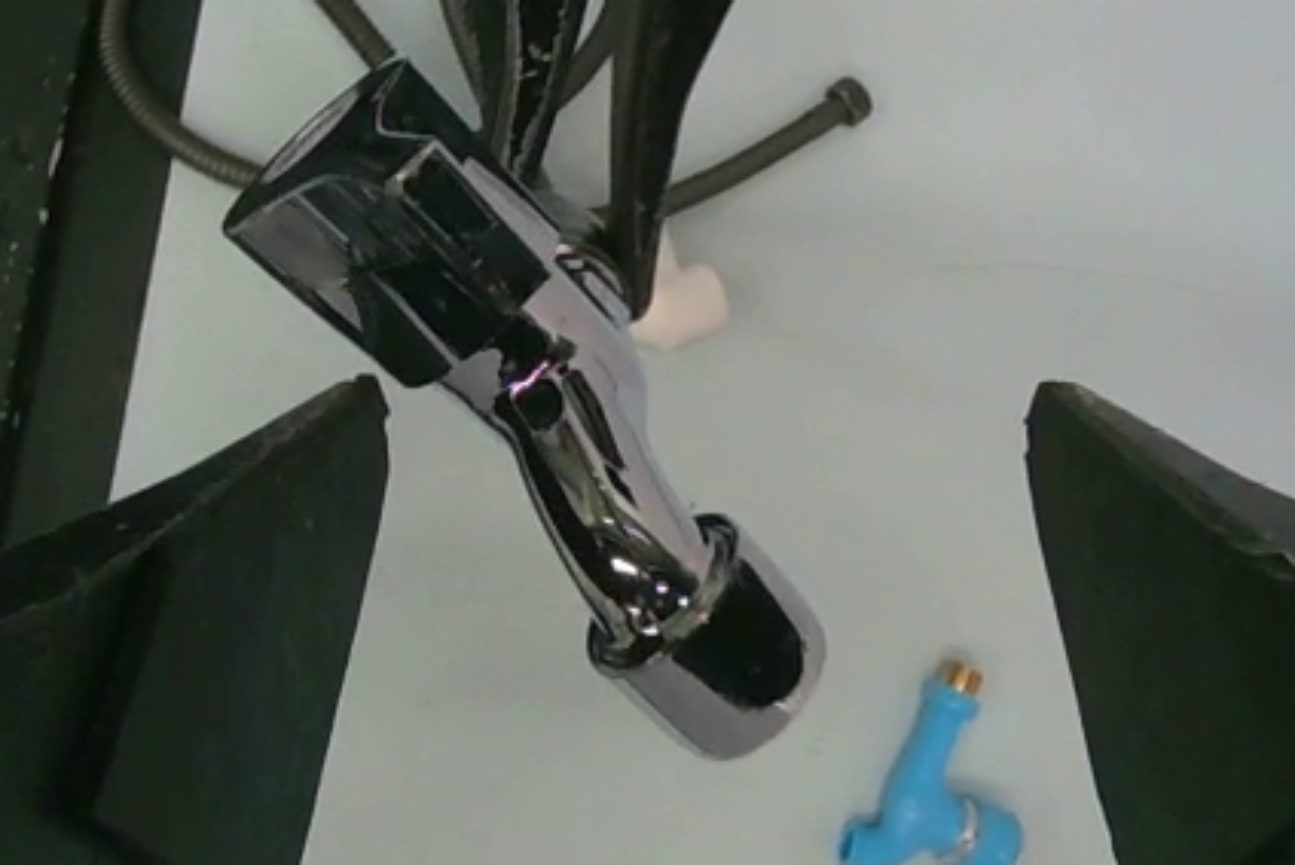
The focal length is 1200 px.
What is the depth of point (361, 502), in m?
0.14
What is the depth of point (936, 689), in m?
0.58
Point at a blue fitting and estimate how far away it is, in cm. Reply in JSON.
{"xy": [923, 817], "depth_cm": 56.0}
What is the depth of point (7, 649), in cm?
7.1
